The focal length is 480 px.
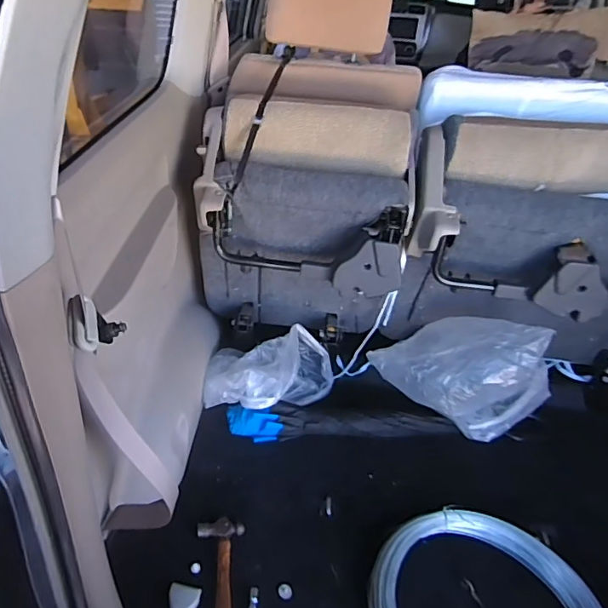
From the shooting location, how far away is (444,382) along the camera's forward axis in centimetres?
117.5

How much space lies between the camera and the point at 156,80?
1.078 m

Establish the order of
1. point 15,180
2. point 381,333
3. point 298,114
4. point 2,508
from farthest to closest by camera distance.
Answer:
point 381,333 > point 298,114 > point 2,508 > point 15,180

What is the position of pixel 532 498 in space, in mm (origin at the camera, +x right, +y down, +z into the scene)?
(510, 442, 1156)

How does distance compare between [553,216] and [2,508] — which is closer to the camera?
[2,508]

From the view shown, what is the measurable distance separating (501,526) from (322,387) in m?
0.514

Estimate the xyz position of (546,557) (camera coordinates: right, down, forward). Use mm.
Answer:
(484, 515, 1038)

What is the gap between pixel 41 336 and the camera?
0.377 metres

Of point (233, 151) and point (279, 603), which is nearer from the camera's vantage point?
point (279, 603)

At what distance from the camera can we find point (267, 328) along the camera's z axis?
4.403ft

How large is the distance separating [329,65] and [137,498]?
42.69 inches

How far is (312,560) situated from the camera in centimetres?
97.8

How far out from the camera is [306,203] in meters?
1.029

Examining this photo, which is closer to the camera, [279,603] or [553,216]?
[279,603]

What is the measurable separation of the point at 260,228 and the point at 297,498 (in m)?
0.629

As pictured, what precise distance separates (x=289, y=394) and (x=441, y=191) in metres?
0.598

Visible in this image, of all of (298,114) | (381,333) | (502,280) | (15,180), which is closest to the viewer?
(15,180)

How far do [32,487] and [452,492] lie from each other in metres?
1.012

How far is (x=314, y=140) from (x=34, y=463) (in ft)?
2.890

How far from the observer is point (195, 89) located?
1148 millimetres

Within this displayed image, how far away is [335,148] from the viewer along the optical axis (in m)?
1.069

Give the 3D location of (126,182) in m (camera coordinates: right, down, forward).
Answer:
(-0.316, -0.215, 0.811)

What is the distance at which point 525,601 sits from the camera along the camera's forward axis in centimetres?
99.0
